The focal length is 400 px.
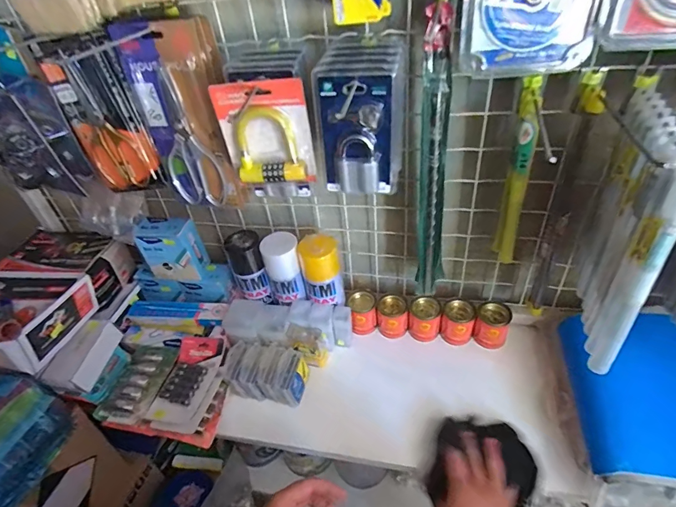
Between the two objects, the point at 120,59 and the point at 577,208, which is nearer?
the point at 120,59

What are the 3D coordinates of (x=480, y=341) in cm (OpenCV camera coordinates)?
(25.0, 15.5, 69.3)

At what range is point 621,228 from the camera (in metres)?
0.44

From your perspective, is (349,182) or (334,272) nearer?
(349,182)

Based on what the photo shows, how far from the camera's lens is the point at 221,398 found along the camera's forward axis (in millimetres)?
659

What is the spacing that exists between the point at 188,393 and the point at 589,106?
681 mm

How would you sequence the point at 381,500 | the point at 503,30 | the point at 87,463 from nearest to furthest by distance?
the point at 503,30 → the point at 87,463 → the point at 381,500

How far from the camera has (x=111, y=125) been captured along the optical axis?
0.60 metres

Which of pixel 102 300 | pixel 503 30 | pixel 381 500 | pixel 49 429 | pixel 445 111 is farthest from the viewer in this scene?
pixel 381 500

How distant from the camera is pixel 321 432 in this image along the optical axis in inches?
29.71

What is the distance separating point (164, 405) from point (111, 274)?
0.28m

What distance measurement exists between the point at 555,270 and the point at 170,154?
0.65 metres

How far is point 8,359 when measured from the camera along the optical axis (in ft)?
1.86

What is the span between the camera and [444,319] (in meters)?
0.71

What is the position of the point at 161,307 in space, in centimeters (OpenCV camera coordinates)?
(-34.8, 10.6, 78.3)

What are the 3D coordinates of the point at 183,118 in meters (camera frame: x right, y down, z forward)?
(-0.216, -0.188, 0.554)

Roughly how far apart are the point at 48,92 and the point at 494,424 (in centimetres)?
82.6

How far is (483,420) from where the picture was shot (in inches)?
23.77

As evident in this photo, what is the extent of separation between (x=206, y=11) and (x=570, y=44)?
0.49 meters

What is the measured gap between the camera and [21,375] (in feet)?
1.96

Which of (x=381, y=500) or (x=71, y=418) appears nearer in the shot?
(x=71, y=418)

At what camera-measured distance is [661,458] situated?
0.48m

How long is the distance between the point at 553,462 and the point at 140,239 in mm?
751
